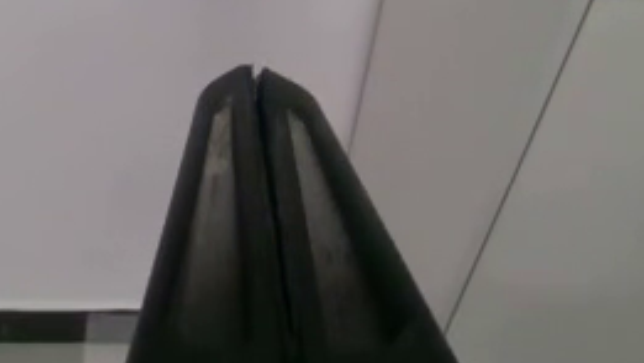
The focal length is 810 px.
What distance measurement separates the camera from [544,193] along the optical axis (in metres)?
0.440

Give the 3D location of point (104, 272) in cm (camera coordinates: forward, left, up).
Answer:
(90.0, 24.6, -10.3)

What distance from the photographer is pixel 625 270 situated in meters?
0.508

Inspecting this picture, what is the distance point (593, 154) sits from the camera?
0.419 meters

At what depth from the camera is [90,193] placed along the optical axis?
0.798 metres

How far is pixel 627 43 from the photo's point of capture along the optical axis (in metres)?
0.371

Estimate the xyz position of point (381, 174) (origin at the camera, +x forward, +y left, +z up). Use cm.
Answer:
(68.4, -4.5, 0.7)

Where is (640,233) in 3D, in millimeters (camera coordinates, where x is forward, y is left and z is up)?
(481, -170, -27)

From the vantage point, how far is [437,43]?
0.536 m

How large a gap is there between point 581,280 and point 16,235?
1.875ft

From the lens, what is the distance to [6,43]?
642 mm

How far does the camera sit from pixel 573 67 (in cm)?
38.1

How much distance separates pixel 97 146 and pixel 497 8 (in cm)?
43.5

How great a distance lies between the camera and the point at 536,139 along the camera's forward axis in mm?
410

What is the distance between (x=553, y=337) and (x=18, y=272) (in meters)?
0.582

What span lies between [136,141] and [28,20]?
0.543 feet
